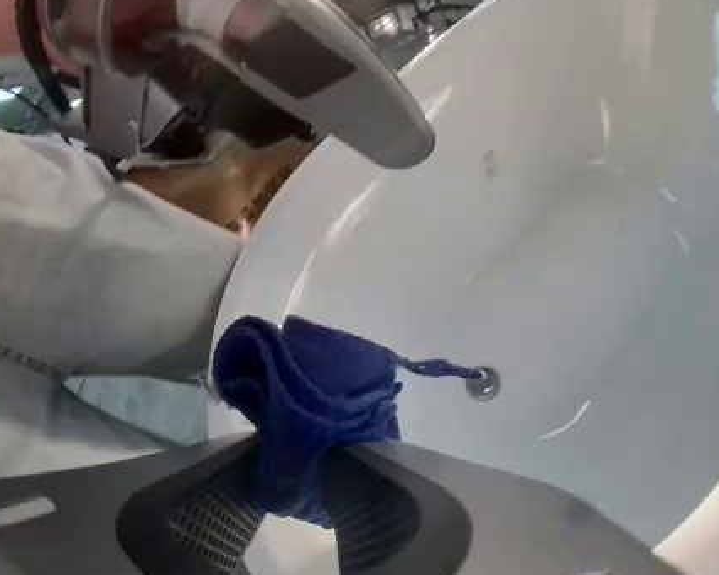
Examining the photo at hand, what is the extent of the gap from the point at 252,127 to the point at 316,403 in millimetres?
131

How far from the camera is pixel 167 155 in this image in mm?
733

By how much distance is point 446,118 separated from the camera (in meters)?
0.387

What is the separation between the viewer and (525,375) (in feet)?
1.536

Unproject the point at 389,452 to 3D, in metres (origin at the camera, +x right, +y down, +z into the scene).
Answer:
(0.011, 0.053, 0.074)

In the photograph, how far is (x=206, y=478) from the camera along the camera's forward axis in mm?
52

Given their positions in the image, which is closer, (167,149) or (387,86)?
(387,86)

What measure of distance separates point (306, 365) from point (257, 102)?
0.118 m

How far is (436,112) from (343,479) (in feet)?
1.546

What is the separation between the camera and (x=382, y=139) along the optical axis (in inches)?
3.46

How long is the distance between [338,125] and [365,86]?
0.052 ft

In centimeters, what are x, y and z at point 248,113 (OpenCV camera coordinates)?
(-4.9, -8.6, 10.4)

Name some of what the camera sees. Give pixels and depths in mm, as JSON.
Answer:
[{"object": "cloth", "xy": [308, 392], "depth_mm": 80}]

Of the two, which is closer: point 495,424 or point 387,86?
point 387,86

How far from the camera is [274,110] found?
104mm

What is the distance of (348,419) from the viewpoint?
83 mm

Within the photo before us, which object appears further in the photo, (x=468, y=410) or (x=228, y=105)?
(x=468, y=410)

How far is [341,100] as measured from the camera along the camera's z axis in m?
0.073
